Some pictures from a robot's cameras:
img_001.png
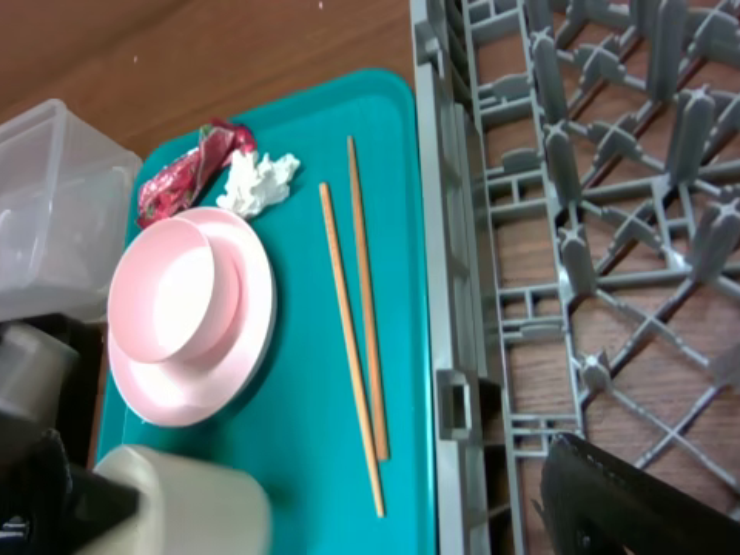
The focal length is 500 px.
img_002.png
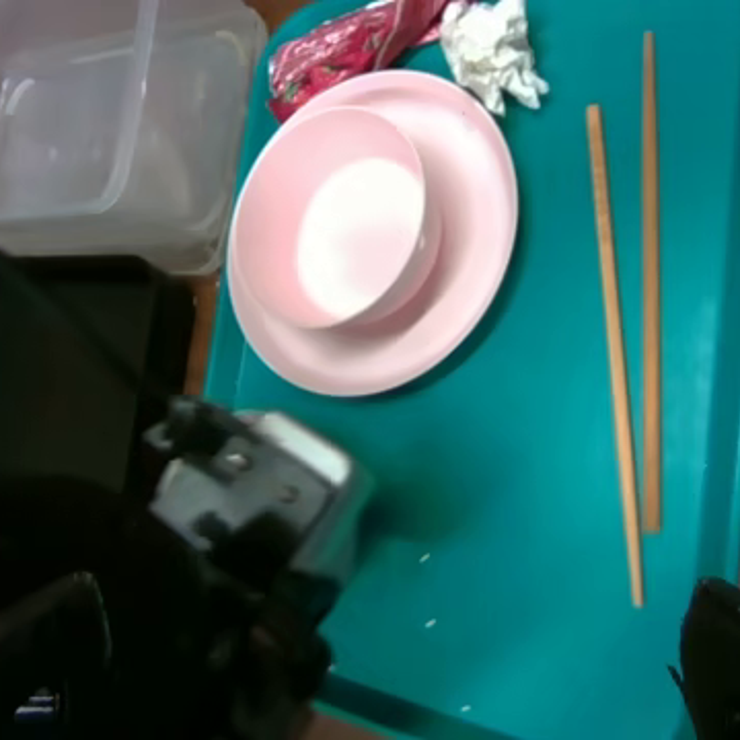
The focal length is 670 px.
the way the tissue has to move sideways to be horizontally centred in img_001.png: right.
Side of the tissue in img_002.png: right.
